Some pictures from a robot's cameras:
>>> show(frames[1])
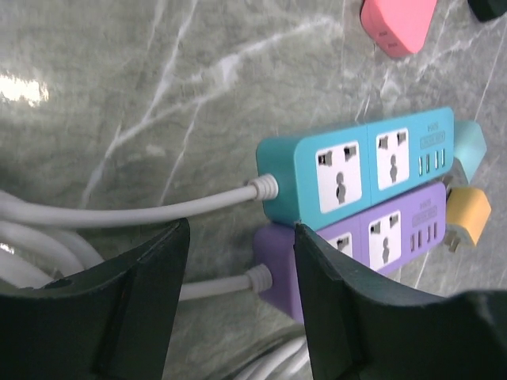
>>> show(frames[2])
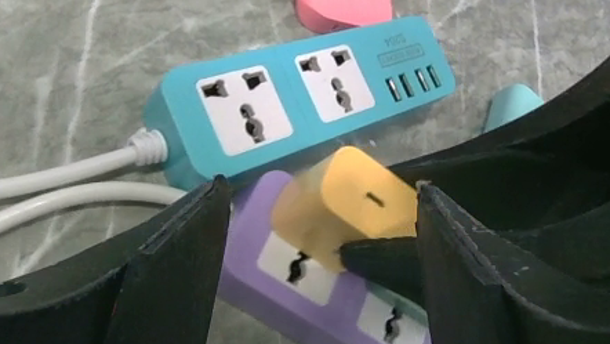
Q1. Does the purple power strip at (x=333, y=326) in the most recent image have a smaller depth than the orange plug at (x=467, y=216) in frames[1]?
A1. yes

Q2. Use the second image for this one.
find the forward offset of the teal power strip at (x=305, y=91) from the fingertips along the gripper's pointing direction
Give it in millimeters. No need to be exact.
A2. 86 mm

